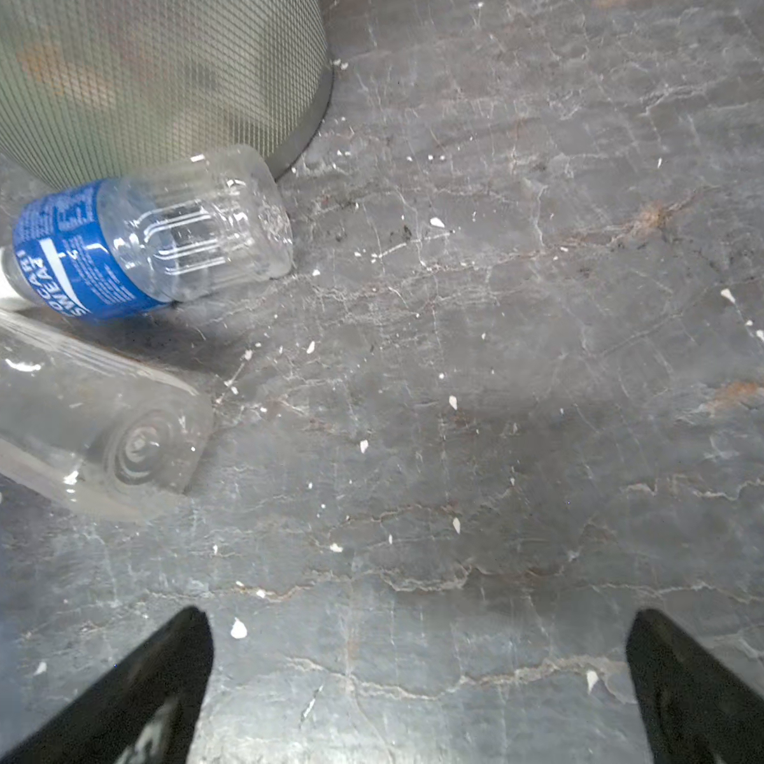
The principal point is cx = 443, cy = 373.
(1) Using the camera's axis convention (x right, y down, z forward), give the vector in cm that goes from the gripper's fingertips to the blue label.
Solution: (-16.8, -10.0, 11.3)
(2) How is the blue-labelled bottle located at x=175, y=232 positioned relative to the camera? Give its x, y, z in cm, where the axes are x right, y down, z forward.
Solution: (-11.9, -6.8, 20.7)
